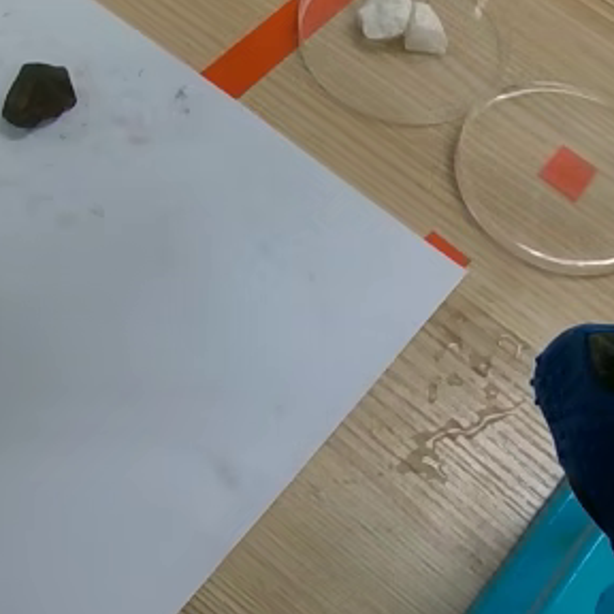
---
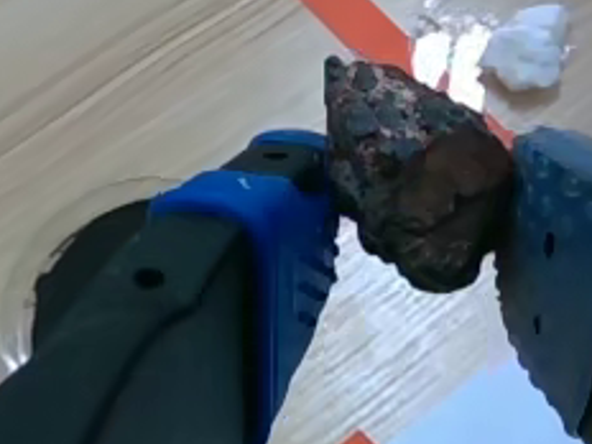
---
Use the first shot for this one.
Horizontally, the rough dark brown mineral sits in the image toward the left.
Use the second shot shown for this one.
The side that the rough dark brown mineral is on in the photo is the right.
